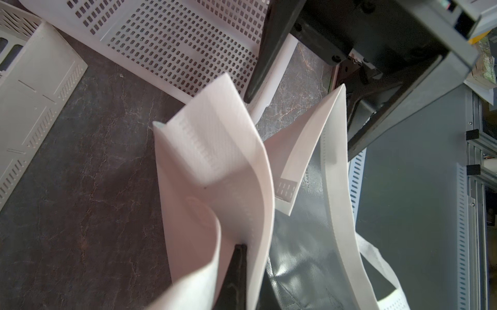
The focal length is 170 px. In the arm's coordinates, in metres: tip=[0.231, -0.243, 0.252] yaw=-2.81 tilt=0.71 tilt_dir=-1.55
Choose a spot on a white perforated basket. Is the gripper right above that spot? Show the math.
White perforated basket: at (178, 42)
Spot straight below the gripper: (214, 210)
Error right in the picture ~ -0.083 m
Error up in the picture ~ 0.313 m
Picture right, in the arm's axes = (cos(yaw), sin(yaw)) = (cos(-2.81), sin(-2.81)) = (-0.946, -0.326)
Picture up, in the arm's axes = (-sin(yaw), cos(yaw)) = (0.326, -0.946)
Move = error right * picture right + error up * picture up = -0.083 * (-0.946, -0.326) + 0.313 * (0.326, -0.946) = (0.181, -0.269) m
Goal = tip + move = (0.231, -0.243) + (0.181, -0.269) = (0.412, -0.512) m
Length of the move = sqrt(0.181**2 + (-0.269)**2) = 0.324 m
Lined up (within 0.02 m)? 0.324 >= 0.02, so no
